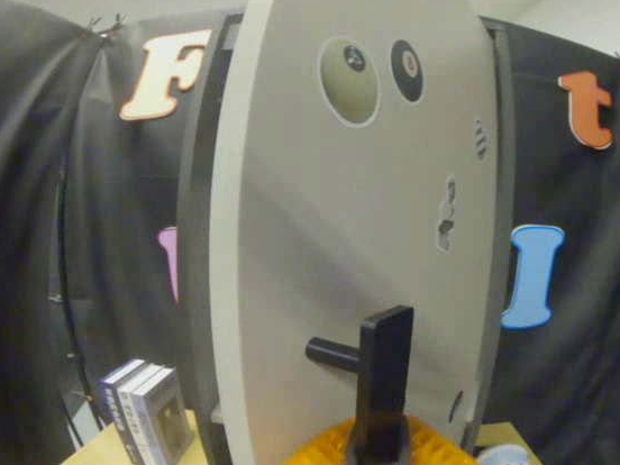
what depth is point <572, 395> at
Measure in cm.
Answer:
85.1 cm.
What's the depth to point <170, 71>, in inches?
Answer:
Looks like 32.5 in.
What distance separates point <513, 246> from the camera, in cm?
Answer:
90.4 cm, roughly.
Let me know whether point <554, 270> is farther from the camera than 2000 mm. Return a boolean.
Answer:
False
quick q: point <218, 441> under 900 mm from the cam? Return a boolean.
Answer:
True
